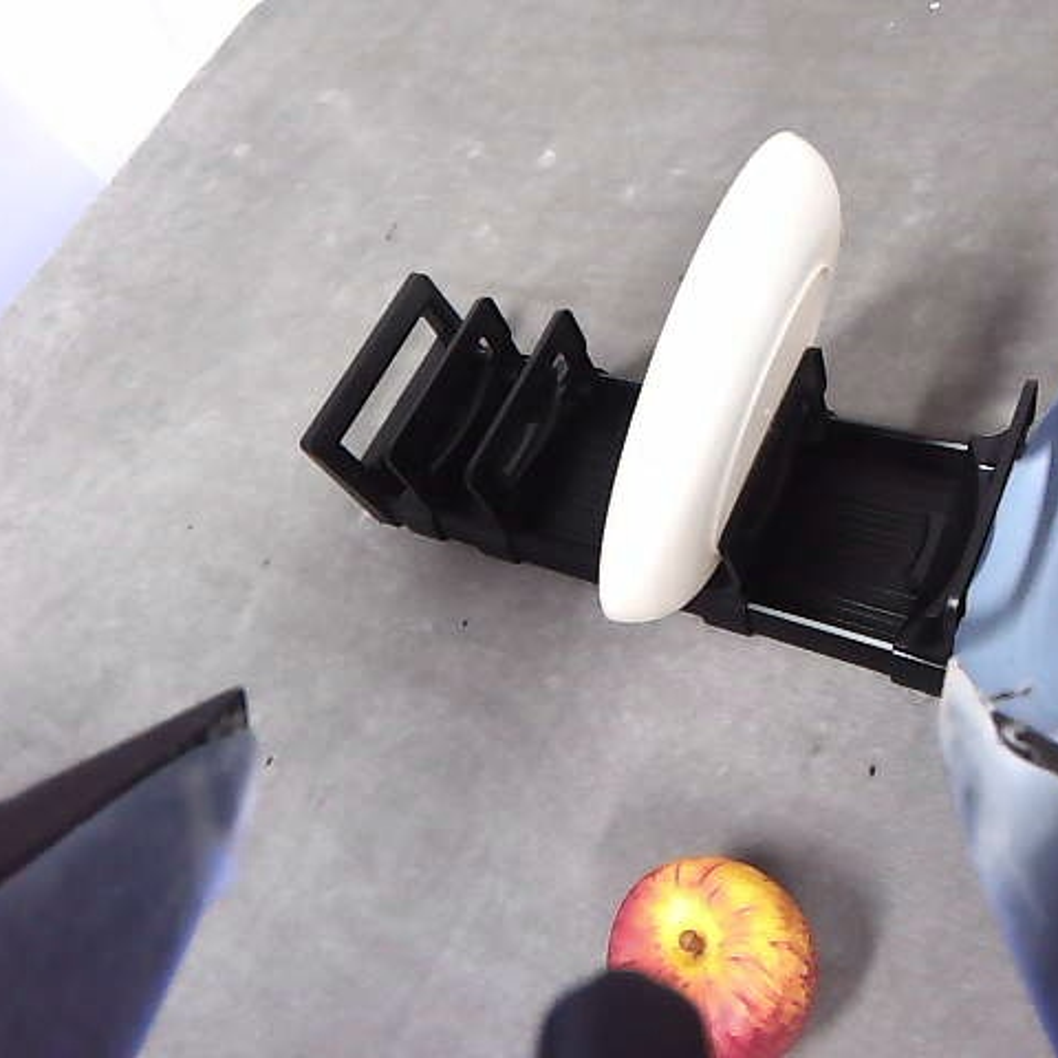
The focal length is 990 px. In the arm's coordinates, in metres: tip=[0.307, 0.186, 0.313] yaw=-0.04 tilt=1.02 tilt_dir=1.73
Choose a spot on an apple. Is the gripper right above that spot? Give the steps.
Apple: pixel (706, 924)
Spot straight below the gripper: (844, 1045)
Error right in the picture ≈ -0.036 m
Error up in the picture ≈ 0.031 m
Picture right, in the arm's axes = (cos(yaw), sin(yaw)) = (cos(-0.04), sin(-0.04)) = (0.999, -0.040)
Picture up, in the arm's axes = (-sin(yaw), cos(yaw)) = (0.040, 0.999)
Move = error right × picture right + error up × picture up = -0.036 × (0.999, -0.040) + 0.031 × (0.040, 0.999) = (-0.035, 0.032) m
New position = tip + move = (0.307, 0.186) + (-0.035, 0.032) = (0.272, 0.218) m
Length of the move = √((-0.035)² + 0.032²) = 0.047 m
Lined up (within 0.02 m)? 0.047 ≥ 0.02, so no
